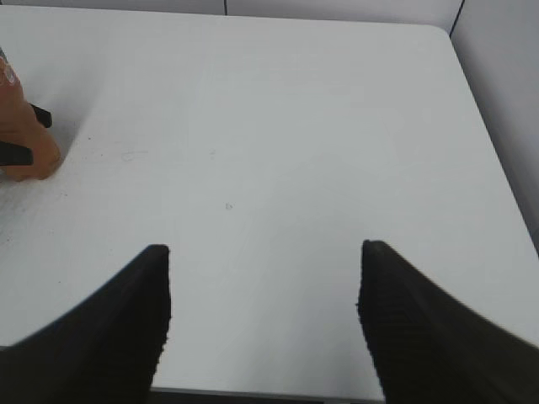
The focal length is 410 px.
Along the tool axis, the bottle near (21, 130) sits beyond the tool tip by 32 centimeters.
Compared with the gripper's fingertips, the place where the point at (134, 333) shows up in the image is lower.
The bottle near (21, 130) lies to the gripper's left.
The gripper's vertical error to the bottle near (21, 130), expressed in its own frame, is 5 centimeters down.
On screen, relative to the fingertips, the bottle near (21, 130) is higher.
